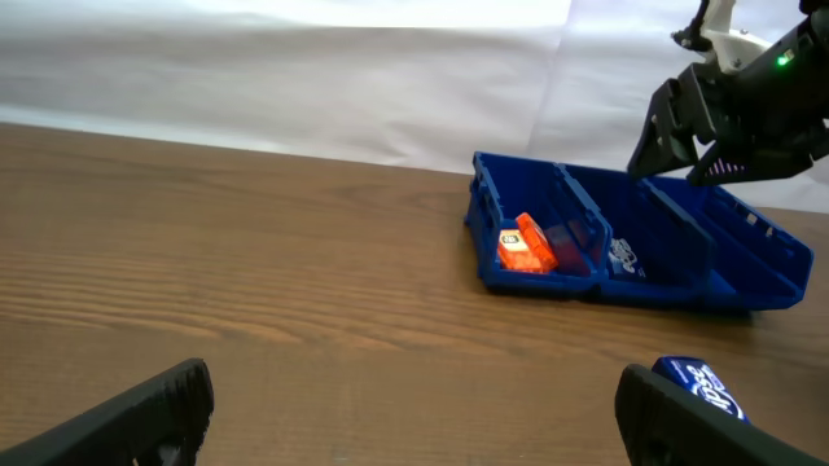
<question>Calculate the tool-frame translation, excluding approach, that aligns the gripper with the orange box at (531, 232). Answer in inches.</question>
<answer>4 inches right / 5 inches down</answer>
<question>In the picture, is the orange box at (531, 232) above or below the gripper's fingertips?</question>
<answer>above</answer>
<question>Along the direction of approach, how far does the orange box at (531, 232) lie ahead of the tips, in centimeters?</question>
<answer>approximately 33 centimeters</answer>
